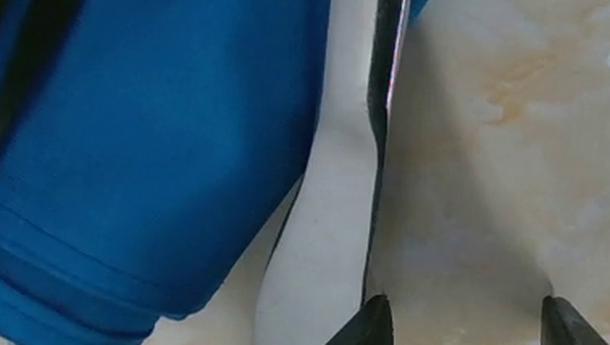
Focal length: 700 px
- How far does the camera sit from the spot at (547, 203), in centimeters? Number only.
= 13.0
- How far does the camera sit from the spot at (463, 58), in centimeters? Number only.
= 12.1
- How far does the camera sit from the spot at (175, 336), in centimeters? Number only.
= 17.1
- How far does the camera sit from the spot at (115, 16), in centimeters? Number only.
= 11.8
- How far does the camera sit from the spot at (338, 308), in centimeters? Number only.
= 14.6
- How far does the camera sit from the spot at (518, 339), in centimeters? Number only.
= 14.8
